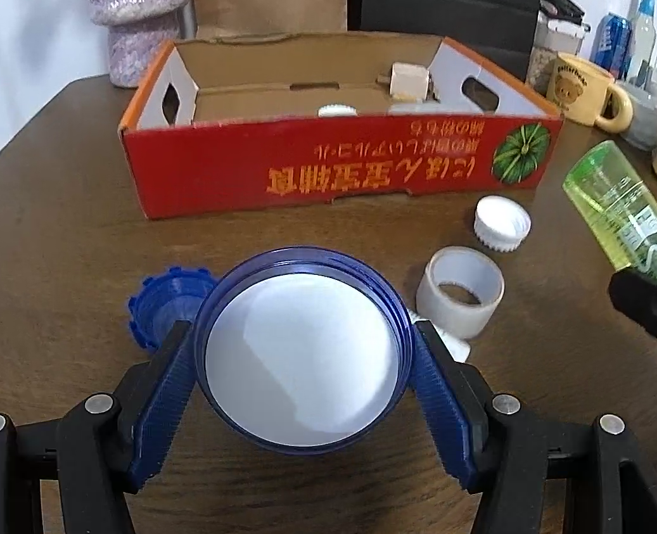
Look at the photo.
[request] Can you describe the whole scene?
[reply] A black gripper with blue pads is holding a round object with a blue rim and a white face over a brown table. Behind it are a blue cap, a white ring-shaped roll, a small white cap and an open red box with yellow writing. A yellow mug, a blue can and a green transparent container are off to the right.
[request] Say whether the blue jar at <304, 355> sits closer to the lens than the white cap at <501, 221> does.
[reply] yes
[request] camera to the point at <2, 408> distance pls
(in millimetres) Digits only.
[reply] 140
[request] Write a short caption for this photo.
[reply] A black gripper holds a round blue-rimmed object with a white face above a cluttered wooden table.
[request] From where this photo was taken, how far away is the mug at <583, 92>? (in millimetres) Digits only.
[reply] 401
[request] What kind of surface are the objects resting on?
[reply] A dark brown wooden tabletop.
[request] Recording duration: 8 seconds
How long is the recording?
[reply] The recording is 8 seconds long.
